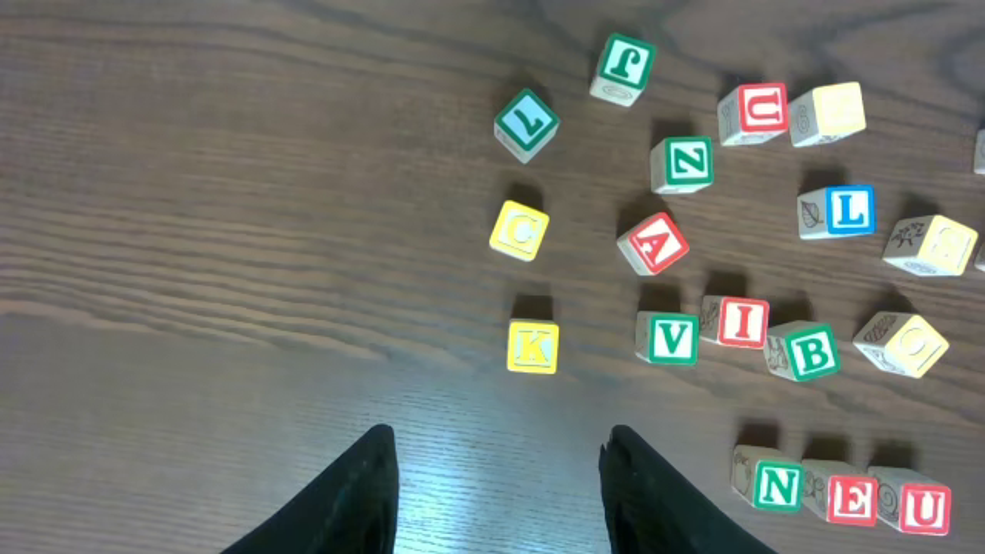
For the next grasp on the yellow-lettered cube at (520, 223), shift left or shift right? right
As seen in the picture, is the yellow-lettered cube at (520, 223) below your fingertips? no
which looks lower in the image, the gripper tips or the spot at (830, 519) the spot at (830, 519)
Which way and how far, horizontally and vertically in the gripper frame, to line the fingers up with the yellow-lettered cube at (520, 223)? right by 0.6 inches, then down by 1.3 inches
